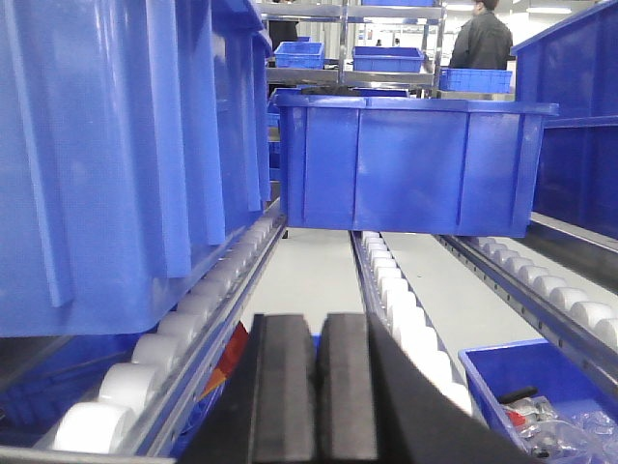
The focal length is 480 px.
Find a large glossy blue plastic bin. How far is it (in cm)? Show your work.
Position in the image: (363, 168)
Opposite edges: (282, 159), (535, 170)
Span in the image = sqrt((535 - 282)^2 + (170 - 159)^2) = 253 px
Real span ≈ 31.5 cm
Depth = focal length * real span / span in the image = 480 * 31.5 / 253 = 59.8 cm
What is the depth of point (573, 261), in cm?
58.6
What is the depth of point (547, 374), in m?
1.129
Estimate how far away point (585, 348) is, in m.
0.354
